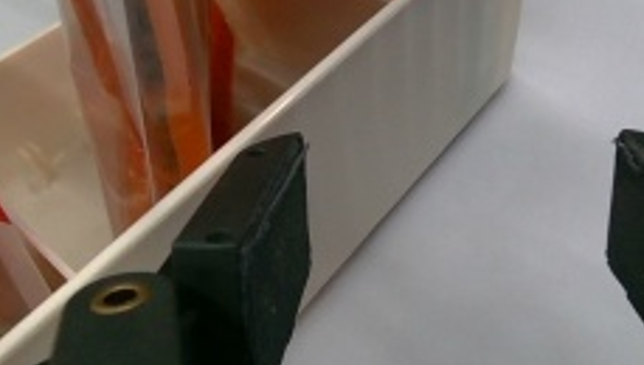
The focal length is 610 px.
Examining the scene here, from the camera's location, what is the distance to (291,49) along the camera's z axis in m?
0.260

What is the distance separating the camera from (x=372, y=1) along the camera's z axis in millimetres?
205

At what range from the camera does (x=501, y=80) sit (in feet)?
0.795

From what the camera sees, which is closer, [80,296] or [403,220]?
[80,296]

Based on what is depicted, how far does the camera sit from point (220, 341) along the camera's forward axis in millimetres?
75

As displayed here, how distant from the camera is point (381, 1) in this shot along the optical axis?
0.663 ft

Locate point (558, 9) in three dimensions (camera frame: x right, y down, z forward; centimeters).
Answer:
(11.6, -8.5, 28.3)

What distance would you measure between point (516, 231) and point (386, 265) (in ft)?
0.154

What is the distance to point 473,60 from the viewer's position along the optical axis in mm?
208

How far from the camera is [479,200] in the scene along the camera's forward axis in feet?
0.727

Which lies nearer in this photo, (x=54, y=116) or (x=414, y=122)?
(x=414, y=122)

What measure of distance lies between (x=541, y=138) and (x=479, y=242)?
2.18 inches

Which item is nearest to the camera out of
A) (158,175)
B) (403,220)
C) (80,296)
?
(80,296)

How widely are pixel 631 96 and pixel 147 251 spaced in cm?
20.7

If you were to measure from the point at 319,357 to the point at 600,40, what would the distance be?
18.9 cm

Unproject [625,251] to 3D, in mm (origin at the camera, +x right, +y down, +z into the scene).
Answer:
(47, 11, 91)

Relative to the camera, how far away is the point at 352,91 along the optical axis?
153mm

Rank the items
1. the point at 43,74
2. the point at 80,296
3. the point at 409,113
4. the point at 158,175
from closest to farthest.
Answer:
the point at 80,296, the point at 158,175, the point at 409,113, the point at 43,74

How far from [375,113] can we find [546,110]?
0.358 feet

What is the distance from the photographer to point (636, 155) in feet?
0.283

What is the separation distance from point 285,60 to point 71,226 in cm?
10.6

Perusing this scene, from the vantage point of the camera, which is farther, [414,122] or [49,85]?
[49,85]

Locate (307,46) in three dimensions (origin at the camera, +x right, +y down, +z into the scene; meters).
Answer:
(-0.005, -0.056, 0.249)
